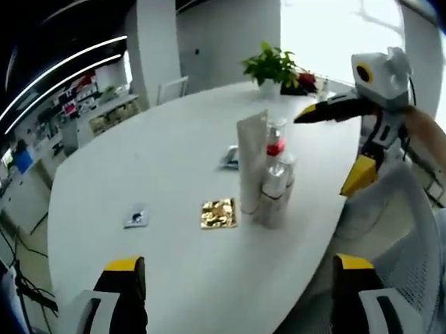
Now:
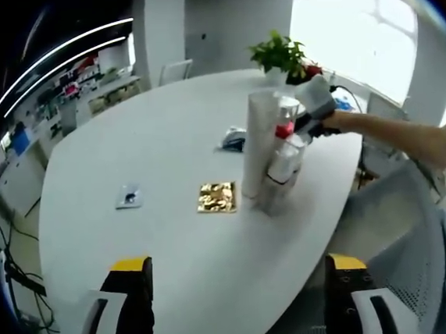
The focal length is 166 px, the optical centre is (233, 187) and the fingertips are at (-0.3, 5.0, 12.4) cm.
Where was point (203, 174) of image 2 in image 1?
[204, 192]
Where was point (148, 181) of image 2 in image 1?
[153, 201]
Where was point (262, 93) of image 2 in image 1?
[250, 117]
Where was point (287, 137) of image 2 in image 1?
[279, 154]
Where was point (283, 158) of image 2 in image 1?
[275, 175]
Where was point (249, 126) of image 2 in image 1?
[240, 148]
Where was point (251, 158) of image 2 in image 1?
[245, 176]
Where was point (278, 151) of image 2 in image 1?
[270, 169]
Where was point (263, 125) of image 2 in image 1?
[253, 146]
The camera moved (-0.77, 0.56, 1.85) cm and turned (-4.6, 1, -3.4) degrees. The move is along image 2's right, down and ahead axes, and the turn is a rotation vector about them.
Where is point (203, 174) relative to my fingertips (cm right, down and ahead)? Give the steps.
Match in image 1: (204, 192)
Lens distortion: small
Without the rotation = (204, 192) rotated by (4.6, -1, 3.4) degrees = (201, 177)
Parallax in y = 177 - 174 = 3 px, too small to triangulate
Estimated depth ≈ 32.1 cm
Right of the camera = (x - centre x) · depth / focal length = (203 - 233) · 32.1 / 166 = -5.8 cm
Down from the camera = (y - centre y) · depth / focal length = (174 - 187) · 32.1 / 166 = -2.5 cm
From the fingertips = (right, down, depth) - fingertips = (-5.8, -2.5, 32.1) - (-0.3, 5.0, 12.4) = (-5.5, -7.5, 19.7) cm
Would the fingertips close on that exact spot? no
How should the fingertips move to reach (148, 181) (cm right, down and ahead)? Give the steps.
Match in image 1: (153, 201)
Lens distortion: small
Without the rotation = (153, 201) rotated by (4.6, -1, 3.4) degrees = (149, 183)
Parallax in y = 183 - 181 = 2 px, too small to triangulate
Estimated depth ≈ 30.8 cm
Right of the camera ≈ -17.3 cm
Down from the camera ≈ -1.3 cm
From the fingertips = (right, down, depth) - fingertips = (-17.3, -1.3, 30.8) - (-0.3, 5.0, 12.4) = (-17.0, -6.3, 18.4) cm
Would the fingertips close on that exact spot? no
